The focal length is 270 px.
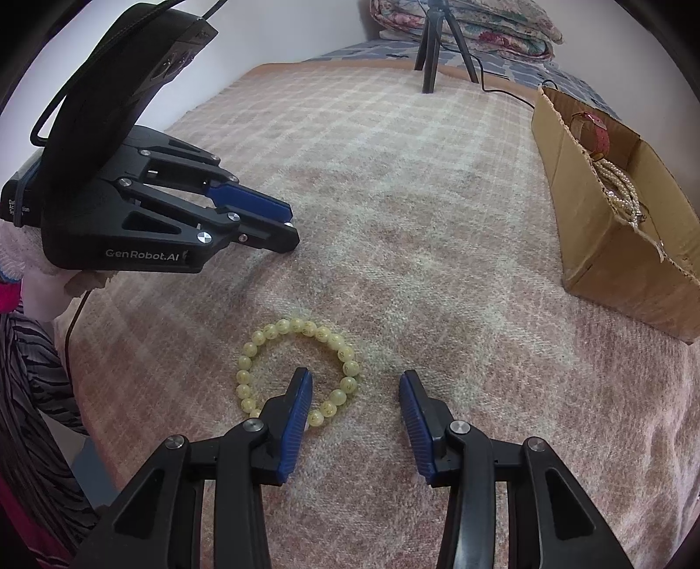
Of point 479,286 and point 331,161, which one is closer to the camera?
point 479,286

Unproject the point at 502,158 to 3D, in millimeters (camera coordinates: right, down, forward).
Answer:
(135, -131, 188)

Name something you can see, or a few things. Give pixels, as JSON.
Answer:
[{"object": "open cardboard box", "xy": [582, 210]}, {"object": "pearl necklace", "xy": [621, 188]}, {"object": "pink strap", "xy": [597, 131]}, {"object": "bracelet", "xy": [280, 328]}]

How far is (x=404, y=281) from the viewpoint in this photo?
0.472 ft

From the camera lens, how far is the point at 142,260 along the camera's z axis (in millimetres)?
83

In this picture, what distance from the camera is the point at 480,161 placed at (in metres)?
0.19

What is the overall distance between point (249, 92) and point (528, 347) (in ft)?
1.92

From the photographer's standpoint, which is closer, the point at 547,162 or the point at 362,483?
the point at 362,483

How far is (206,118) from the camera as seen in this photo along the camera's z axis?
0.34m

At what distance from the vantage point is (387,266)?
5.89 inches

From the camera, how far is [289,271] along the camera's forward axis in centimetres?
15.7

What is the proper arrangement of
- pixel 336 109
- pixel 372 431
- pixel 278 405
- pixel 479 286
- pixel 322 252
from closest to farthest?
1. pixel 278 405
2. pixel 372 431
3. pixel 479 286
4. pixel 322 252
5. pixel 336 109

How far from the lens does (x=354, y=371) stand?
4.88 inches

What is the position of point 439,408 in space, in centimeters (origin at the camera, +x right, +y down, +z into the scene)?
(3.1, 3.7, 8.8)

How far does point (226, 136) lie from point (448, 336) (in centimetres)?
34.9

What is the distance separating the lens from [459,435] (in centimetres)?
7.1

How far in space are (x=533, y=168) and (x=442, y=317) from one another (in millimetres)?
182

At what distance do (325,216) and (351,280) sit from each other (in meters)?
0.06
